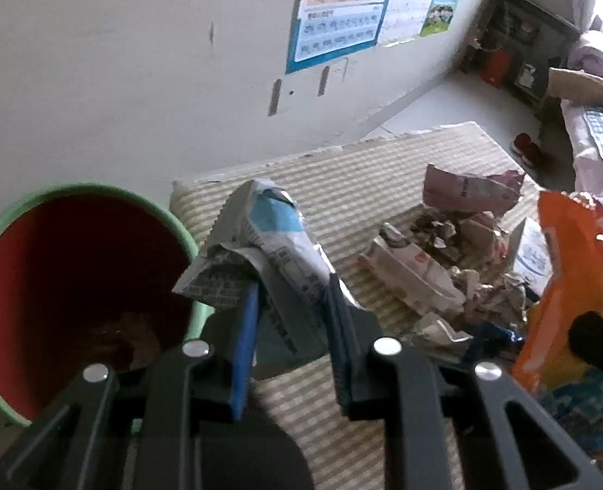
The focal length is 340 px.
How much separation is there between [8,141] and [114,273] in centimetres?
21.7

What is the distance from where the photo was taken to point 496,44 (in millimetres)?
1784

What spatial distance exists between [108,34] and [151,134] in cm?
19.2

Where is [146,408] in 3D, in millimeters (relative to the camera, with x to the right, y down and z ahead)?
(-32, 36, 60)

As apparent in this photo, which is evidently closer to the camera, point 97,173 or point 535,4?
point 97,173

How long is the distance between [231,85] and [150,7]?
23.4 centimetres

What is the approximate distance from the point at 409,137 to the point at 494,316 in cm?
30.9

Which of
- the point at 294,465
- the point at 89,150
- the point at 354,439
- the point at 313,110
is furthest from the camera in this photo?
the point at 313,110

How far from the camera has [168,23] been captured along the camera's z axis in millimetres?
352

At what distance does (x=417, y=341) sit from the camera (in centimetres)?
25.2

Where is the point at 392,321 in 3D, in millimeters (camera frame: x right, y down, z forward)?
(81, 70, 292)

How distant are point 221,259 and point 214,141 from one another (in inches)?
21.08

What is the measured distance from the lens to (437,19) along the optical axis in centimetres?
109.2

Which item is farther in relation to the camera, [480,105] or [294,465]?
[480,105]

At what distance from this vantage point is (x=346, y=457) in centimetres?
21.7

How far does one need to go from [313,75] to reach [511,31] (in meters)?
2.095

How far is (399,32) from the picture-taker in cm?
90.1

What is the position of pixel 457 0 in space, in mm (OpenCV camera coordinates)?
(744, -1099, 1122)

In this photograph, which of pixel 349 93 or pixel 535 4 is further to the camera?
pixel 535 4

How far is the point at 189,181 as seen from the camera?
0.340m

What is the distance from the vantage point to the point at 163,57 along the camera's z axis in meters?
0.387

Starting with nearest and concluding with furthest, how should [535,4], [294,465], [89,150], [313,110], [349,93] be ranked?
[294,465]
[89,150]
[313,110]
[349,93]
[535,4]

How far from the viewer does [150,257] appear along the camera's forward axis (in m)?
0.325
